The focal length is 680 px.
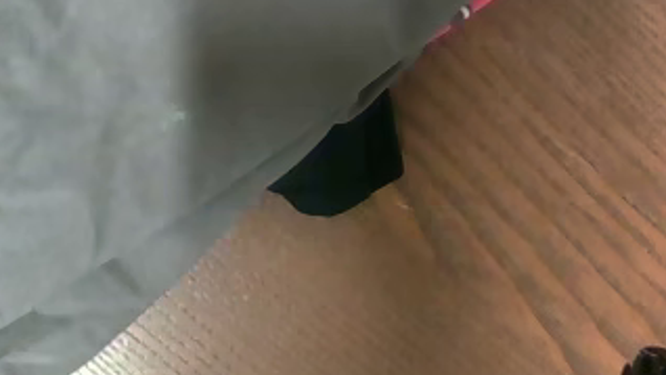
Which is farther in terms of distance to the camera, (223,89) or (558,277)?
(558,277)

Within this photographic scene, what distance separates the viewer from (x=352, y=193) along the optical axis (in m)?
0.250

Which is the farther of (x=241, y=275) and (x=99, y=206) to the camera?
(x=241, y=275)

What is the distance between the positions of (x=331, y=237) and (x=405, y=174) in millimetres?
37

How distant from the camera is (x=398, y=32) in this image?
222 mm

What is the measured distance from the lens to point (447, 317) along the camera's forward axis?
269 mm

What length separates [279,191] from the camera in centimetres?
24.8

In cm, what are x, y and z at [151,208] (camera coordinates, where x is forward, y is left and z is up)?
(20.9, 5.6, -0.6)

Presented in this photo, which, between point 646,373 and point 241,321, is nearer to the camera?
point 646,373

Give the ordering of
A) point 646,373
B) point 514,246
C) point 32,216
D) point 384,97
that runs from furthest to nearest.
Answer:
point 514,246
point 384,97
point 32,216
point 646,373

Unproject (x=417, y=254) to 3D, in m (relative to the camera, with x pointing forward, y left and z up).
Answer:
(0.265, -0.032, -0.025)

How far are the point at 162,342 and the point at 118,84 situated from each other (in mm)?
97

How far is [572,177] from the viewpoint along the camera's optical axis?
10.93 inches

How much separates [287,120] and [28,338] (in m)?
0.105

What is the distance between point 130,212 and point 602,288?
0.189 metres

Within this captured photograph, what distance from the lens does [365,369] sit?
26.3 centimetres

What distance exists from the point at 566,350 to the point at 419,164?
3.79 inches

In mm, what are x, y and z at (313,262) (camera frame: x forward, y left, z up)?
(257, 8, -28)

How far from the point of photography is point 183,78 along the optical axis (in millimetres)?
210

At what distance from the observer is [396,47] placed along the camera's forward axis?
22.2cm

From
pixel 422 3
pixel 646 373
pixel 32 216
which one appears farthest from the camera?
pixel 422 3

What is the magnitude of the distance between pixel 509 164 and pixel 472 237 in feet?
0.107

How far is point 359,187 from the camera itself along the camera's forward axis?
0.250 meters
